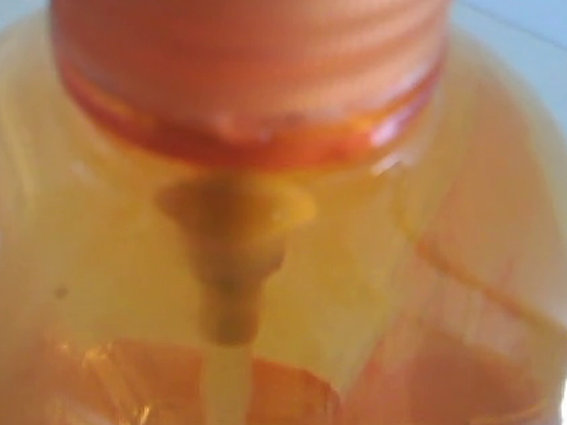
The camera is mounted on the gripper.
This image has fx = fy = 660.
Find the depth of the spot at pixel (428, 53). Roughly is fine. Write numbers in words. Four hundred ninety millimetres
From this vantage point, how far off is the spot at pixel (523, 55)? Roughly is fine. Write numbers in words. Five hundred fifty-one millimetres
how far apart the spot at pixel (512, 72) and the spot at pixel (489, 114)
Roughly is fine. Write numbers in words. Seventy-eight millimetres
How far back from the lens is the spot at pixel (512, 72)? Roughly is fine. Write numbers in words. Five hundred thirty-three millimetres
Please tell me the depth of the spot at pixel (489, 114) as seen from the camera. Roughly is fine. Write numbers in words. Four hundred seventy-seven millimetres
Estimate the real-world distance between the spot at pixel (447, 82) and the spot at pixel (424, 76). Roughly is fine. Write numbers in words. Seventeen millimetres
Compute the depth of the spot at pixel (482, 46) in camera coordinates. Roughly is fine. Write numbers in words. Five hundred forty-one millimetres
